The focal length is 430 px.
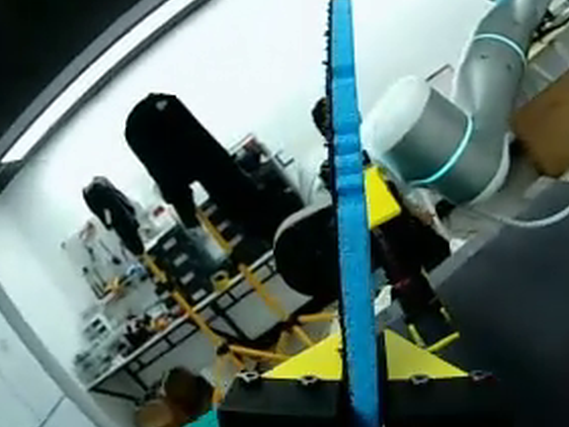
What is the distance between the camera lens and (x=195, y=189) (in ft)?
9.215

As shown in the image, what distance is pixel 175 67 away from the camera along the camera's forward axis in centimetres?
311.7

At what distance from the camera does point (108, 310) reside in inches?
133.82

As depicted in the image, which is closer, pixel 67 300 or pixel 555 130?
pixel 555 130

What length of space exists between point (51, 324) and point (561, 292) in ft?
11.690

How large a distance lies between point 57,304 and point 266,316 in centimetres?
184.4

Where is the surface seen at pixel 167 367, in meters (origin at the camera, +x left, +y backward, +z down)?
(1.085, -3.567, 1.369)

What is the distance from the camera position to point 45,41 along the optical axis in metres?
2.789

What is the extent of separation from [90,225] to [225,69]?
169.8 cm

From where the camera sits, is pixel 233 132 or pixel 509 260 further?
pixel 233 132

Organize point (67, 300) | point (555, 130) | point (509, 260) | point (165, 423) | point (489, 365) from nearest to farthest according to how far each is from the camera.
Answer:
point (489, 365) → point (509, 260) → point (555, 130) → point (165, 423) → point (67, 300)

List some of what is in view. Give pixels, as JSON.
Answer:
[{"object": "blue insole", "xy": [345, 183]}]

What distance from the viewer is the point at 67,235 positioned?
3.394 m

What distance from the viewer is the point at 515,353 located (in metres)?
0.550

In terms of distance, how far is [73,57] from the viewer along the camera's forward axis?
2.804 meters

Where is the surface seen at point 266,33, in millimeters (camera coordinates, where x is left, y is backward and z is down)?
(173, -3027, -1342)

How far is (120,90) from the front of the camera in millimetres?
3180

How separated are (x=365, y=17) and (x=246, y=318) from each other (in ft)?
8.423
